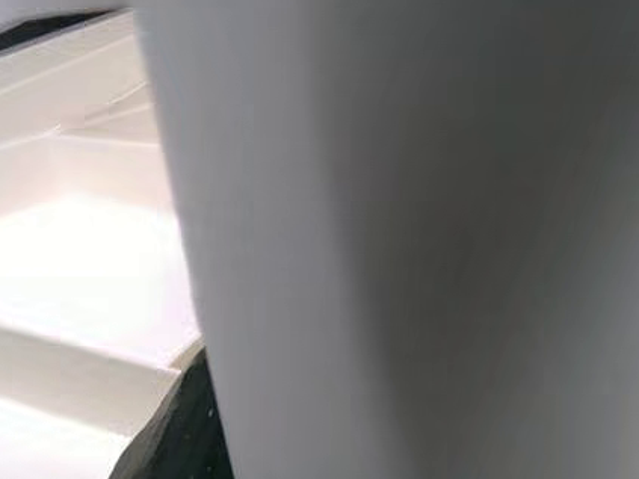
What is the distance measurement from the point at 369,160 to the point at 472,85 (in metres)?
0.01

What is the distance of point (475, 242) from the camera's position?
5.5 cm

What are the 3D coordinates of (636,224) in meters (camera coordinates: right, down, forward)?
(0.031, -0.002, 0.059)

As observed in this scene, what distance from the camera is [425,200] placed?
0.06m

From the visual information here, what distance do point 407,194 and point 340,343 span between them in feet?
0.05

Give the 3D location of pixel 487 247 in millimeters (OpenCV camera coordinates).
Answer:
(15, 1, 55)

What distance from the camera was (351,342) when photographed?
0.06m

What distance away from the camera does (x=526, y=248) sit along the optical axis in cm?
5.5

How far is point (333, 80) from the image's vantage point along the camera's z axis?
0.05 m

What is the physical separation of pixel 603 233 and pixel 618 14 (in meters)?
0.02

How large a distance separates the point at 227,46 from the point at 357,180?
2.5 cm

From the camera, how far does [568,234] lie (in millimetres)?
56

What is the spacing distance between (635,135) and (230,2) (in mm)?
44

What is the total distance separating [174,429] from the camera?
2.55 inches

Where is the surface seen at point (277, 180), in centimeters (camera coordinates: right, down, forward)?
(-0.4, -0.6, 5.9)

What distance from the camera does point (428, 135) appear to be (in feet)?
0.18

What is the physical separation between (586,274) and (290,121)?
0.03 metres

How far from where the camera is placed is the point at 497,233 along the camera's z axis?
0.06 metres
